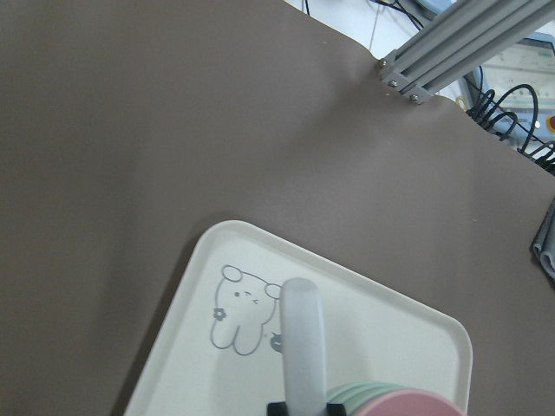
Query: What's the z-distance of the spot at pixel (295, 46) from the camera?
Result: 42.3 centimetres.
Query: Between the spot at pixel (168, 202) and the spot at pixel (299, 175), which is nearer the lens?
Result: The spot at pixel (168, 202).
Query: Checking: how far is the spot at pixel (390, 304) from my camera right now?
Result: 39.5 centimetres.
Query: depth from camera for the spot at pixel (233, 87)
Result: 37.7 centimetres.
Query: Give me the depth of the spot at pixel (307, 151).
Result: 39.7 centimetres.
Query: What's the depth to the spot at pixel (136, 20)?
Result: 34.9 centimetres.
